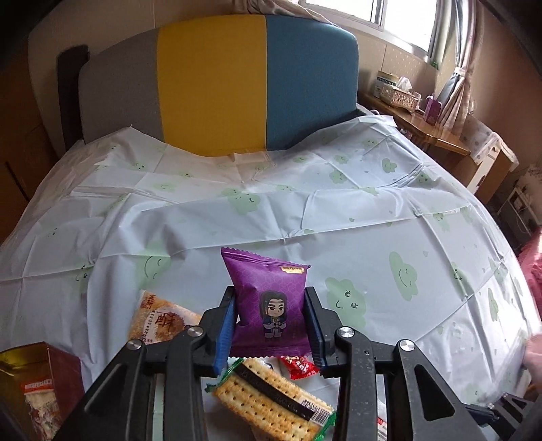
Compute the norm of the vector from point 203,108 to point 118,330.
1. 67.7 cm
2. 110.6 cm
Answer: 1
Point 158,74 — depth?
1. 28.0 cm
2. 45.6 cm
Answer: 2
Figure out the depth difference between point 376,137 and the closer point 149,349
1. 108.2 cm
2. 234.1 cm
3. 506.8 cm
4. 50.0 cm
Answer: 4
hey which is further back, point 437,287 or point 346,113
1. point 437,287
2. point 346,113
Answer: 2
